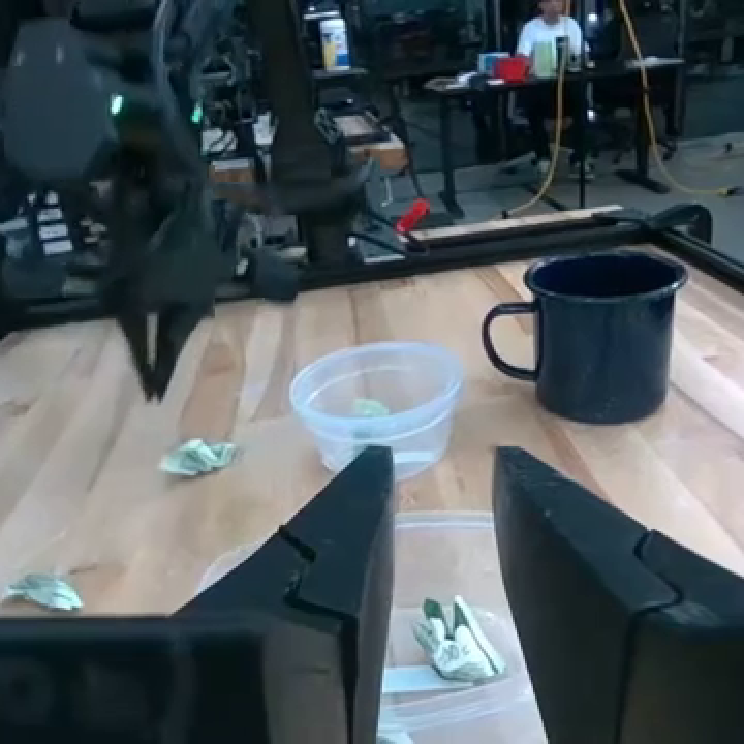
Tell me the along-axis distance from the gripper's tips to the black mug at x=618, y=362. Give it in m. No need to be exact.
About 0.30 m
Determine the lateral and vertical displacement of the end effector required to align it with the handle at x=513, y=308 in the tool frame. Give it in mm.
70 mm right, 65 mm down
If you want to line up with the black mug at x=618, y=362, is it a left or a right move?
Right
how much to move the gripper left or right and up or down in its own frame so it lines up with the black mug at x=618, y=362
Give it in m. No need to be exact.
0.13 m right, 0.08 m down
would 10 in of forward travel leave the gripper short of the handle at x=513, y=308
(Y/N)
Y
